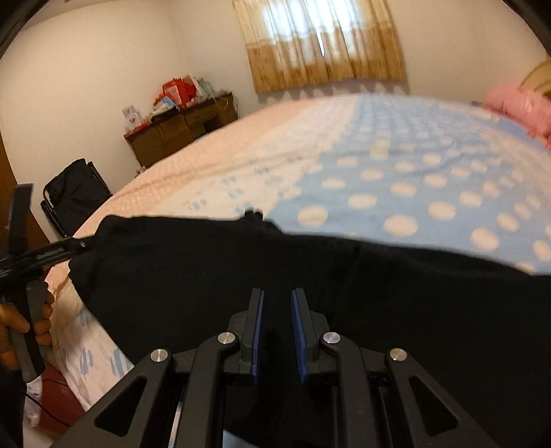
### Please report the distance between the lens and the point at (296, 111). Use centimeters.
roughly 86.9 centimeters

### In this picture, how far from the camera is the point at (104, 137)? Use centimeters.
roughly 148.6 centimeters

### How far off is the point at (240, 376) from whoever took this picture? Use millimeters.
roughly 60 millimeters

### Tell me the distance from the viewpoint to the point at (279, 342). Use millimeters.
roughly 116 millimeters

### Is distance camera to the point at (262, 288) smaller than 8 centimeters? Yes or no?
no

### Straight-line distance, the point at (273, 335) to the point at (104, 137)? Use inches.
roughly 90.0 inches

